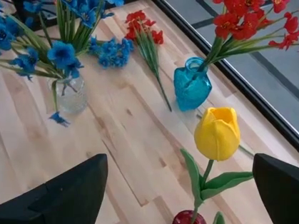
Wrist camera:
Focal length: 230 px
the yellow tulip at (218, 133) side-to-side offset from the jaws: 1.0 inches to the right.
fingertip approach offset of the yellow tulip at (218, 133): 2.1 inches.
